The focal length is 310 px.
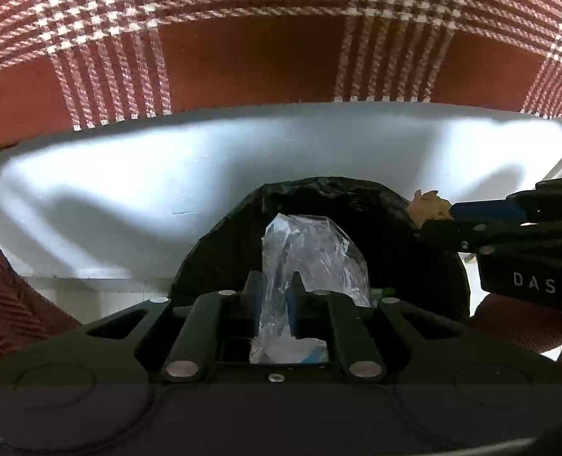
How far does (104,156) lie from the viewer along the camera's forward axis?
1.029 ft

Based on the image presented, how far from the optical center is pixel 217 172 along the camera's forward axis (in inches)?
14.23

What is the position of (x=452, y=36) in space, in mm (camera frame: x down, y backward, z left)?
(-138, -173, -129)

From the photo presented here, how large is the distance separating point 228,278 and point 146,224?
0.720 feet

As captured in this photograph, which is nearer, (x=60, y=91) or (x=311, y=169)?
(x=60, y=91)

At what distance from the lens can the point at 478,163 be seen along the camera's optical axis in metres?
0.395

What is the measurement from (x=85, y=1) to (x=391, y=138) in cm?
33.0

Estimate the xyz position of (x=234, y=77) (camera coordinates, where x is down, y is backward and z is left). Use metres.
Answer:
(-0.104, -0.197, 0.032)

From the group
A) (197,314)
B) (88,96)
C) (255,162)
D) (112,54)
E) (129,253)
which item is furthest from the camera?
(129,253)

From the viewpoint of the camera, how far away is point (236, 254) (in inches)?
11.84

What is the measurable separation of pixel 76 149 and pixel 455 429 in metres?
0.389

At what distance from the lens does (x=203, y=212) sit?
1.404 feet

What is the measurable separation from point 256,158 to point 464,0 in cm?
26.9

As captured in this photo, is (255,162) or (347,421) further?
(255,162)

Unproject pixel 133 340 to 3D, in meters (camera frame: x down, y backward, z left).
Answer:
(0.028, -0.066, 0.035)

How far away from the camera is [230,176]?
37.0 cm

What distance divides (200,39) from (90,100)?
9.6 centimetres

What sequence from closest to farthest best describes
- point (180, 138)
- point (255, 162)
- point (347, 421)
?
point (347, 421) < point (180, 138) < point (255, 162)

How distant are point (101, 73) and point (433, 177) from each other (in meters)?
0.422

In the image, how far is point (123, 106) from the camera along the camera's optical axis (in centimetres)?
19.8

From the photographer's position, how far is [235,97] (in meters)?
0.212

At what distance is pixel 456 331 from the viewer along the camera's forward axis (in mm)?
69

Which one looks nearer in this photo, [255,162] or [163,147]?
[163,147]
